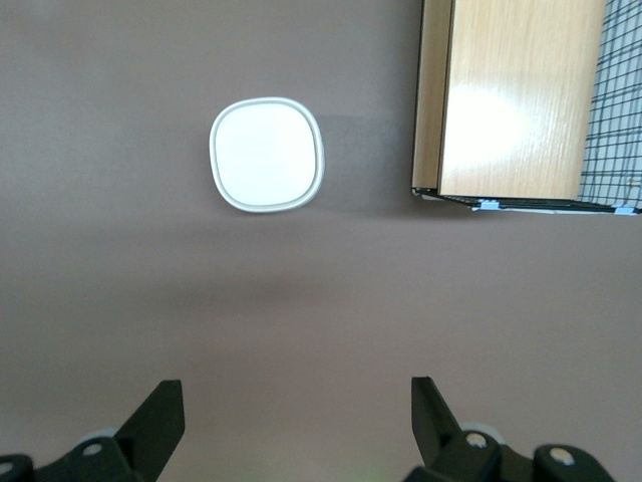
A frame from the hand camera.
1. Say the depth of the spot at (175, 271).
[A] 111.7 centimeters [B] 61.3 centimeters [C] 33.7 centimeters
[B] 61.3 centimeters
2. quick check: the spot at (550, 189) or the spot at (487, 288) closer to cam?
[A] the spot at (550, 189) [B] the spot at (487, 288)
[A] the spot at (550, 189)
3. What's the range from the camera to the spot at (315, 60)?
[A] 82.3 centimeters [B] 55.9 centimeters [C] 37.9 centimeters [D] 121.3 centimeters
[B] 55.9 centimeters
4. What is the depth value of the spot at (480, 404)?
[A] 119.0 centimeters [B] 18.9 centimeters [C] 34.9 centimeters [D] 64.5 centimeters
[D] 64.5 centimeters
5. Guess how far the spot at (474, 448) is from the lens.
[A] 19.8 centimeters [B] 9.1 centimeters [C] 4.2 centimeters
[B] 9.1 centimeters
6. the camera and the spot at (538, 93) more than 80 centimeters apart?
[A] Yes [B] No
[B] No
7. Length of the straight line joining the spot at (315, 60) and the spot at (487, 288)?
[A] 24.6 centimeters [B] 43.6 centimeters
[B] 43.6 centimeters
